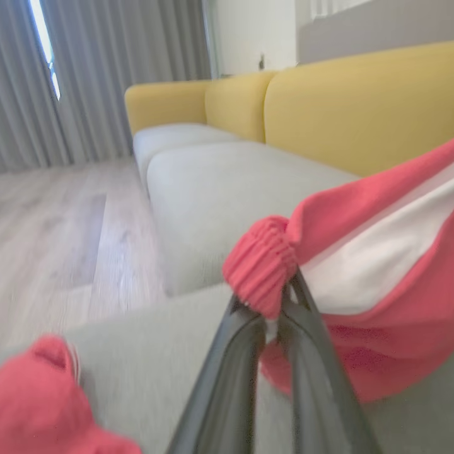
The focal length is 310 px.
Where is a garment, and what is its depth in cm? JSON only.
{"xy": [21, 415], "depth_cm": 18.6}
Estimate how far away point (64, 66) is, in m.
2.742
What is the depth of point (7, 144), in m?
2.781
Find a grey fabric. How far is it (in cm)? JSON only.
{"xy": [125, 43], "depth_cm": 286.4}
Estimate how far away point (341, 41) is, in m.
1.371
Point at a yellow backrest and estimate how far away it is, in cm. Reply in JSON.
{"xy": [366, 109], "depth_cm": 88.4}
